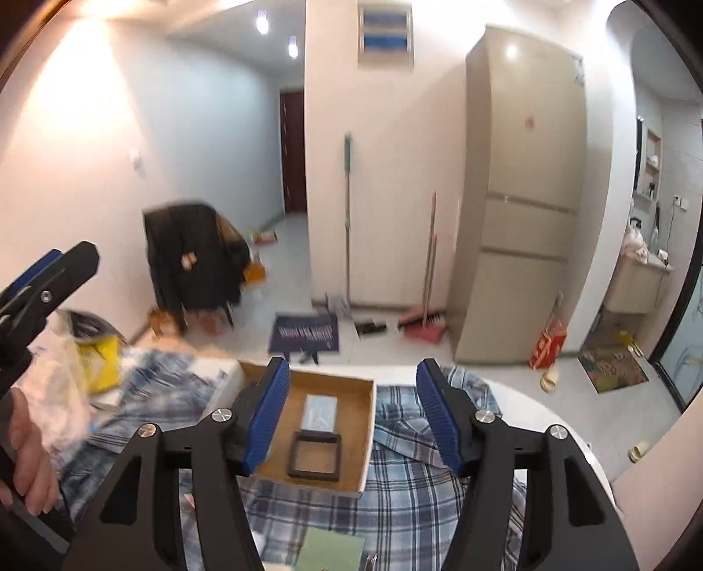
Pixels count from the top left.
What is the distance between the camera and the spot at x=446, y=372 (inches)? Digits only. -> 18.1
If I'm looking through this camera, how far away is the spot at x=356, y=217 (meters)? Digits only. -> 1.596
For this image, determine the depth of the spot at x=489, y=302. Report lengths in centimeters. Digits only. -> 122.2
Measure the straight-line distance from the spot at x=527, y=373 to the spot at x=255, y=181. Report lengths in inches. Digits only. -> 142.4
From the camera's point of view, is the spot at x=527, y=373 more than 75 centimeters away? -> yes
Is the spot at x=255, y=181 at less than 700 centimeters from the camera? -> yes
